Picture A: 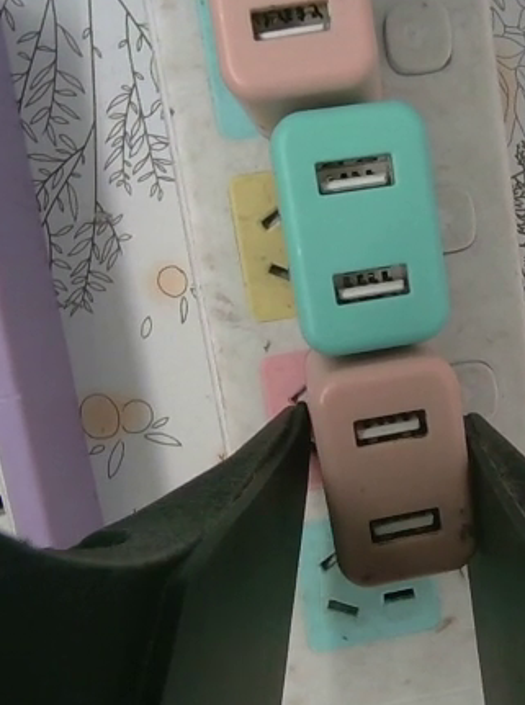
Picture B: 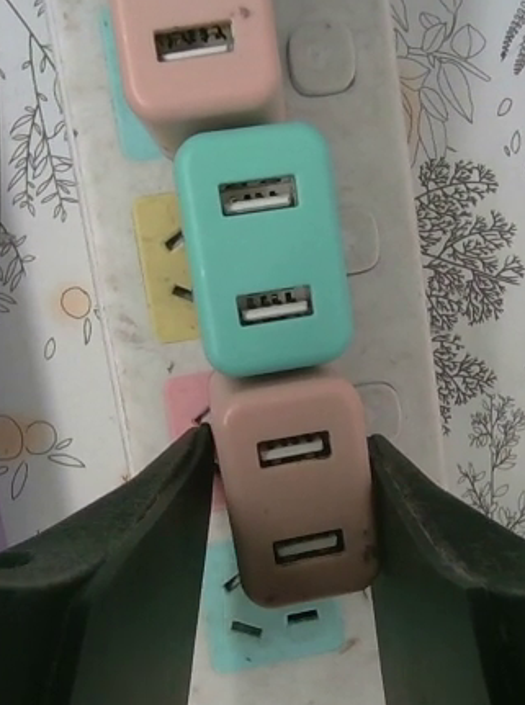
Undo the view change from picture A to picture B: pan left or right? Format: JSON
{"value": "left"}
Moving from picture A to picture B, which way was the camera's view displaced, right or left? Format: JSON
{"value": "right"}
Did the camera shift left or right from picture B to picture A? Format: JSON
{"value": "left"}
